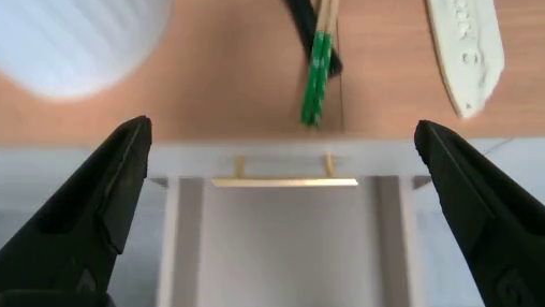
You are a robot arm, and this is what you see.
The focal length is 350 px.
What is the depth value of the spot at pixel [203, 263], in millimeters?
About 614 millimeters.
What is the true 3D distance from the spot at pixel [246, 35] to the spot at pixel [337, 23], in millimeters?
About 71 millimeters.
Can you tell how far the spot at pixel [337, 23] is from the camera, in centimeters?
About 27.0 centimeters.
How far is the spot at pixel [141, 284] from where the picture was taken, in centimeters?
About 97.1 centimeters.
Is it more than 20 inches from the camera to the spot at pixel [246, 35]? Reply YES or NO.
NO.
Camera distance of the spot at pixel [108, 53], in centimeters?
About 22.3 centimeters.
